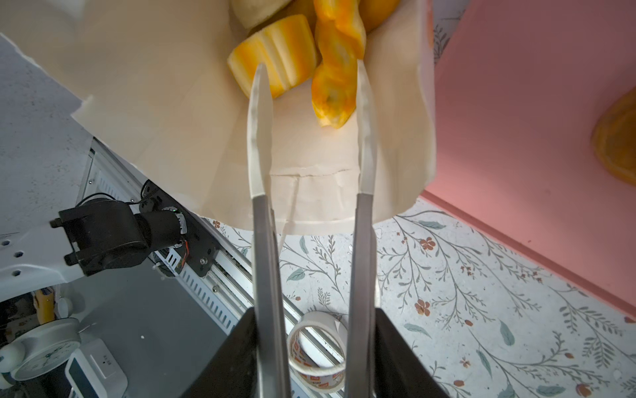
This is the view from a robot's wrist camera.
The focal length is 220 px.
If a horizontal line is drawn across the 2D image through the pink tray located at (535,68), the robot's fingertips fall below it.
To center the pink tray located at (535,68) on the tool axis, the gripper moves 9 in right and 4 in up.
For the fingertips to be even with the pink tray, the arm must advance 7 in.
